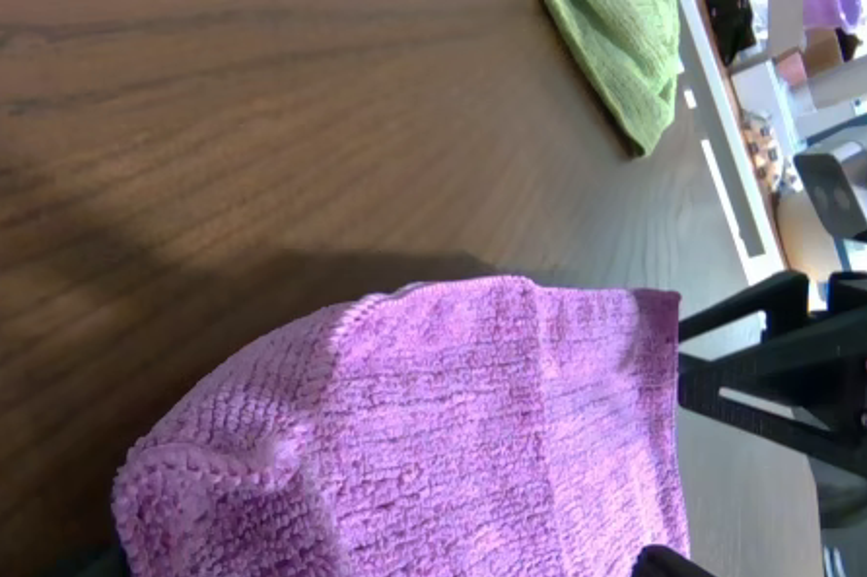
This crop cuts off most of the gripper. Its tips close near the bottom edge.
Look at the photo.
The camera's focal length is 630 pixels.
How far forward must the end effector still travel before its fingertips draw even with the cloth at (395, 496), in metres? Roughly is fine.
0.05 m
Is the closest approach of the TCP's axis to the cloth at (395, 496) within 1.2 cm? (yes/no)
no
